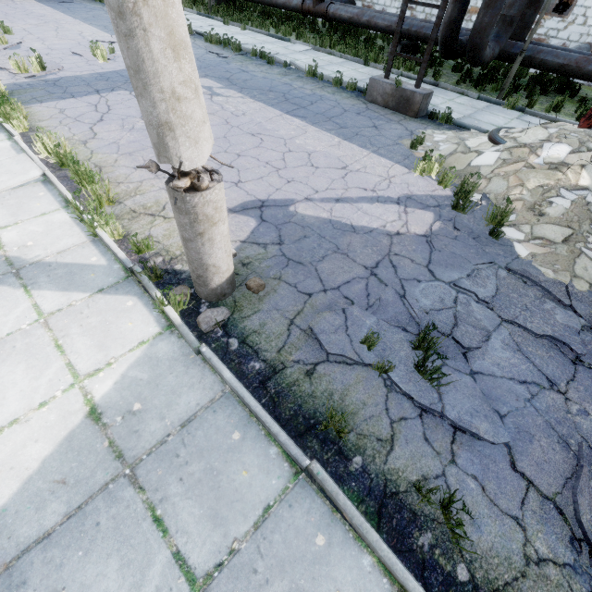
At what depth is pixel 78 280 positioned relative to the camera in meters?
3.61

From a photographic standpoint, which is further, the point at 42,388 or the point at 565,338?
the point at 565,338

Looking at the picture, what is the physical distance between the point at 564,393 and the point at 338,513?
270cm

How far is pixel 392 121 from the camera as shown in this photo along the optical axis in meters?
7.96

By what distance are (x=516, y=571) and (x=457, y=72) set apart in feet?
51.7

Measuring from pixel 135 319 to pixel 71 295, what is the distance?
0.88m

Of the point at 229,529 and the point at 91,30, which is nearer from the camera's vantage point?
the point at 229,529

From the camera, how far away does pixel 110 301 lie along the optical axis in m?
3.45

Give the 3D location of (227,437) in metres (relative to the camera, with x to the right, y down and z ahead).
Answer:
(-0.60, 1.24, 2.59)

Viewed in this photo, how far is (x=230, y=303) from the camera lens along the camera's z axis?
140 inches

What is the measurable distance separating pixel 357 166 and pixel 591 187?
3908 mm

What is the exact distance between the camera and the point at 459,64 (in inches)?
474

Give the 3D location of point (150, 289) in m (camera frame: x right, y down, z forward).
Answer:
(-1.68, -0.07, 3.42)

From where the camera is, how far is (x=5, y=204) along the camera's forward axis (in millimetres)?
4465

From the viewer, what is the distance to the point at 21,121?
5953 millimetres

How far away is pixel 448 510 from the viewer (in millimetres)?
2256

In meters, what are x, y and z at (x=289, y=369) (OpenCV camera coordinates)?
(-0.06, 0.76, 3.05)

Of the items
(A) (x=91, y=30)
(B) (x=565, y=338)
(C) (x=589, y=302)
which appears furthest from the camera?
(A) (x=91, y=30)

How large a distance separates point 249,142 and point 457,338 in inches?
224

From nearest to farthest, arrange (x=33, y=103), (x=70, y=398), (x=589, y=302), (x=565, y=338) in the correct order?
1. (x=70, y=398)
2. (x=565, y=338)
3. (x=589, y=302)
4. (x=33, y=103)

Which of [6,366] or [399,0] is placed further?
[399,0]

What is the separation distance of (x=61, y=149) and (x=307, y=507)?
6759 mm

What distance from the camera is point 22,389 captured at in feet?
8.95
